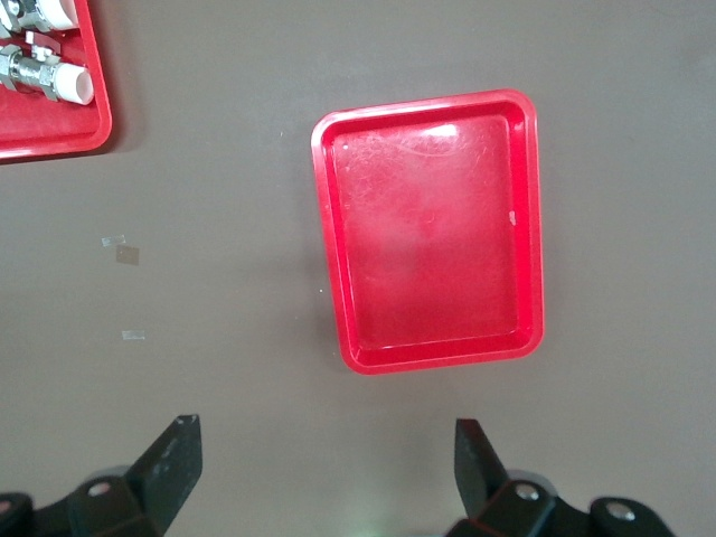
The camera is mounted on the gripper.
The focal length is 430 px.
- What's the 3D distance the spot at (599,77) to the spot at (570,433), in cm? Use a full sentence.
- The straight-line distance between the spot at (599,77) and the spot at (570,433) is 47.7 centimeters.
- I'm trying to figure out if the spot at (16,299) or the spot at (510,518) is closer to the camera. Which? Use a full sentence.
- Of the two, the spot at (16,299) and the spot at (510,518), the one nearest the camera is the spot at (510,518).
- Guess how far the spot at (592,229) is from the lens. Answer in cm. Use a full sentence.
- The z-distance from the camera to the spot at (592,229) is 55.3 centimeters.
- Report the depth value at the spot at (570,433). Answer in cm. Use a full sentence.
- The spot at (570,433) has a depth from the camera of 61.8 centimeters.
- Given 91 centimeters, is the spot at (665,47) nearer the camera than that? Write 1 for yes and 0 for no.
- 1
